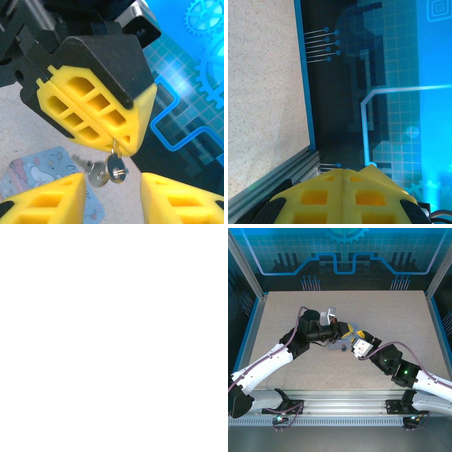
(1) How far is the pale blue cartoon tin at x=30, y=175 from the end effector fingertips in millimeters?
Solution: ~274 millimetres
